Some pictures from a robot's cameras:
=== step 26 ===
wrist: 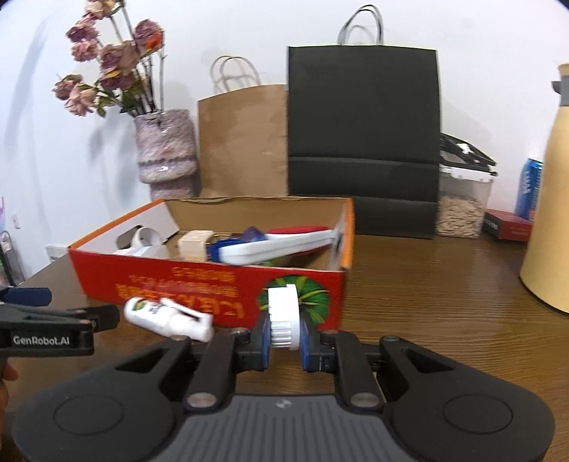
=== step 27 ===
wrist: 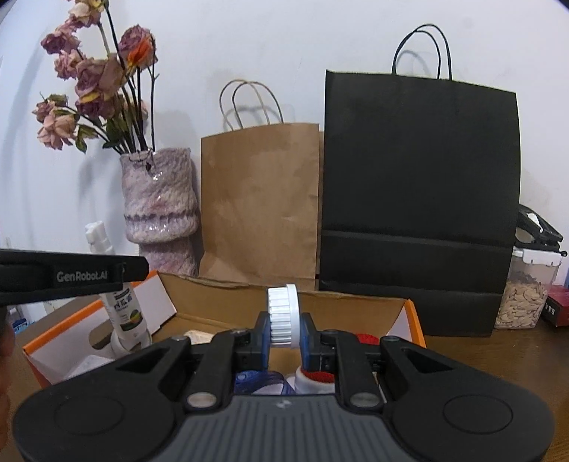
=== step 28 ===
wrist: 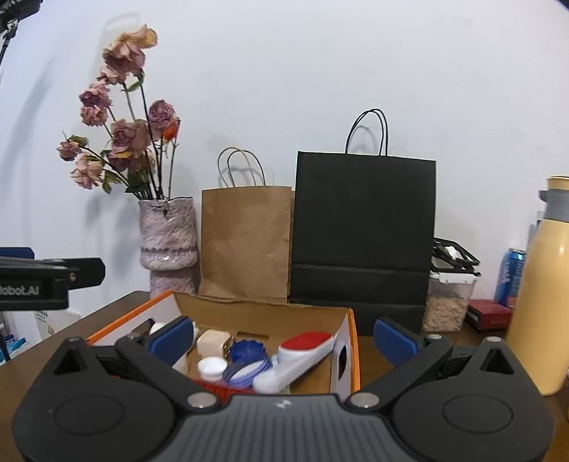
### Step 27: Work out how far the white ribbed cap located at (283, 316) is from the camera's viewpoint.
~12.5 cm

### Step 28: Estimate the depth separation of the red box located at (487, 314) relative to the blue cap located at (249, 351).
~6.3 cm

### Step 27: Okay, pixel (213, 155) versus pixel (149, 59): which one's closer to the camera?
pixel (149, 59)

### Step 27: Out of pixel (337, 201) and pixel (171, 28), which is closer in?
pixel (337, 201)

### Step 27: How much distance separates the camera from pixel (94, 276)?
~10.6 cm

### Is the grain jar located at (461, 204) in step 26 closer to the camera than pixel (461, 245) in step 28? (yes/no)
yes

